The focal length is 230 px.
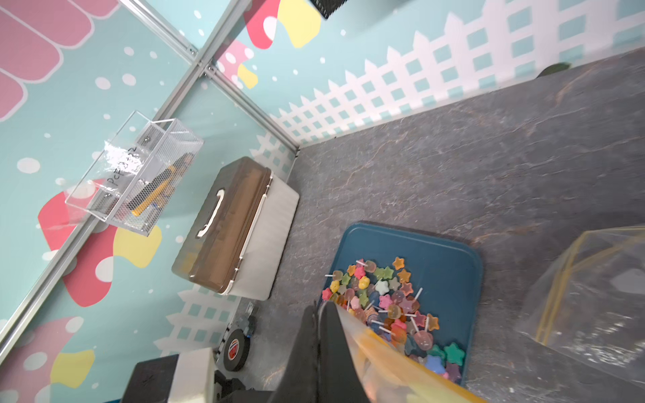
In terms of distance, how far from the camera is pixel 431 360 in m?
0.32

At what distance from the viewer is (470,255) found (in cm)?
35.3

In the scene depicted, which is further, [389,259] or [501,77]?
[501,77]

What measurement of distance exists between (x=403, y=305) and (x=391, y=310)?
2.3 centimetres

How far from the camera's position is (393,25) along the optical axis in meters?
0.47

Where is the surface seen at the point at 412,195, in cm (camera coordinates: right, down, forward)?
(20.1, 0.1, 47.4)

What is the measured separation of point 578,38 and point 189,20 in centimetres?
86.2

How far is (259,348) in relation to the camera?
0.56 m

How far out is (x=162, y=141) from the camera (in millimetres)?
505

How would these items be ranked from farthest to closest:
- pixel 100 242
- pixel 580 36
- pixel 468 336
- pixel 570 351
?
pixel 100 242 > pixel 580 36 > pixel 468 336 > pixel 570 351

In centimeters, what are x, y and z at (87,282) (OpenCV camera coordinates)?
(-53.3, 19.0, 52.4)

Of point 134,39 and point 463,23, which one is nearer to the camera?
point 463,23

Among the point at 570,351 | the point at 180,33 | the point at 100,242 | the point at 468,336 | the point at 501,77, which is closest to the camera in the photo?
the point at 570,351

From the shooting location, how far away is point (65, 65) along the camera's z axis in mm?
517

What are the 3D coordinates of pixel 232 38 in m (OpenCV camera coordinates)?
(-0.235, -0.408, 0.629)

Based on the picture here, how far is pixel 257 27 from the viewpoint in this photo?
577 millimetres

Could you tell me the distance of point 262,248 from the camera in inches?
23.76

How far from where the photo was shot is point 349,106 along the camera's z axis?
0.69m

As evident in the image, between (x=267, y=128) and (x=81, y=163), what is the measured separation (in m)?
0.54

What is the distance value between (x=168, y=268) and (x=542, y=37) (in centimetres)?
97.4

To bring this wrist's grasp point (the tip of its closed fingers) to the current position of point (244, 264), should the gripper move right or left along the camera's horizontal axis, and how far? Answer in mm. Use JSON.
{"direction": "left", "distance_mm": 181}

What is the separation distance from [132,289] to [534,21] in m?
1.01

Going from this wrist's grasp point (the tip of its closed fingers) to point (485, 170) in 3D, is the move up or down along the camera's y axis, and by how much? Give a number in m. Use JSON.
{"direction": "up", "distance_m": 0.092}

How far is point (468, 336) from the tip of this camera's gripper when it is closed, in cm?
32.6

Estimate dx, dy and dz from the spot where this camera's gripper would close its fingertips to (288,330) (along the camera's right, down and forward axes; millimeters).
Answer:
(-68, 243, 428)

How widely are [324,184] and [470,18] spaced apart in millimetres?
470

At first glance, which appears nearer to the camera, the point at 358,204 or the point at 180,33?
the point at 358,204
